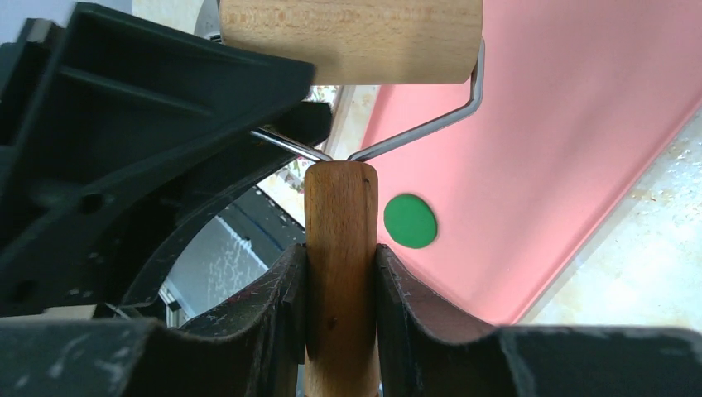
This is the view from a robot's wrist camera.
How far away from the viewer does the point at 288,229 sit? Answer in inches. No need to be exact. 21 inches.
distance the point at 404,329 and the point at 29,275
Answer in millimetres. 112 millimetres.
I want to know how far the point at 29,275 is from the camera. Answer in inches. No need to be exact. 4 inches.
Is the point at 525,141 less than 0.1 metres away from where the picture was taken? No.
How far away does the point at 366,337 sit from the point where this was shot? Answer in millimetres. 123 millimetres.
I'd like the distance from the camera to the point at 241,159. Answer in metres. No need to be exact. 0.15 metres.
